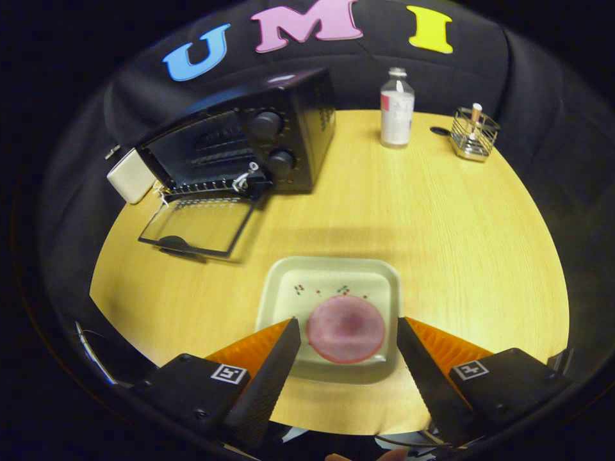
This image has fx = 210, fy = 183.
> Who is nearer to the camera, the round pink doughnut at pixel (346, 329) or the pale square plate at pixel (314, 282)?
the round pink doughnut
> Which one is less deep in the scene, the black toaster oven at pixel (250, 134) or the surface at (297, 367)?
the surface at (297, 367)
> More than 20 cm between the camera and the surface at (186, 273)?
yes
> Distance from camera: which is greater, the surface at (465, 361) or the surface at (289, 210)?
the surface at (289, 210)
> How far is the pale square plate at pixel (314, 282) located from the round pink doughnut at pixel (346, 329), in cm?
7 cm
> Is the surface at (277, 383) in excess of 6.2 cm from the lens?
yes
